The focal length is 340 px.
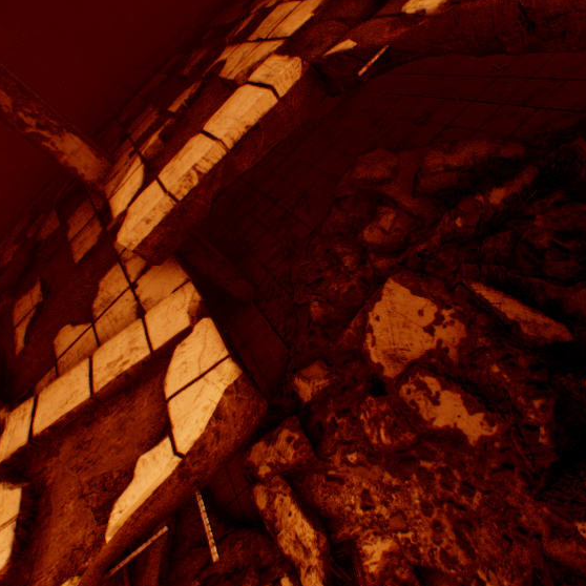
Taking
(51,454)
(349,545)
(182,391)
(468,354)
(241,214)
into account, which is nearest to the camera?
(182,391)

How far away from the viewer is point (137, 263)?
3.56m

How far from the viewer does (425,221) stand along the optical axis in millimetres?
4245

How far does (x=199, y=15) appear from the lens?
7.05m

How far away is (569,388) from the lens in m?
2.42

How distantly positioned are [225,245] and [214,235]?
26.9 inches

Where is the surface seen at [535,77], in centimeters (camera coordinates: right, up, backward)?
(372, 331, -523)

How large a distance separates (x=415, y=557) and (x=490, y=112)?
6.05 m

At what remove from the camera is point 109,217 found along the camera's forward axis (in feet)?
14.3

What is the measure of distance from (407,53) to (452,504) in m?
3.56

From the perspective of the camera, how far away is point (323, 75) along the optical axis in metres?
2.67

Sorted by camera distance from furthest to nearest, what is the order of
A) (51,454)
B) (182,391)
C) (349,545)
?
(349,545) > (51,454) > (182,391)

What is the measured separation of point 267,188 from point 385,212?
423cm

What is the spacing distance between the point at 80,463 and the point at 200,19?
777cm

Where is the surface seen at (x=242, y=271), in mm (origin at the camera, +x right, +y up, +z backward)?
(-968, 404, -6396)

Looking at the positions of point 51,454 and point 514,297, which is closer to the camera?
point 51,454

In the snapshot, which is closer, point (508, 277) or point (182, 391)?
point (182, 391)

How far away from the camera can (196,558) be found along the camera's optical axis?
3508mm

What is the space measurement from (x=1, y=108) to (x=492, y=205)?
16.3 ft

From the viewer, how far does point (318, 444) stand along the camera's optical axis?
12.2 feet

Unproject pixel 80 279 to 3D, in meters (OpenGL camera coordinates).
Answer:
(-2.56, 0.16, -4.05)

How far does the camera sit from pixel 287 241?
6.48 m

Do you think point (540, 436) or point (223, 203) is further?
point (223, 203)
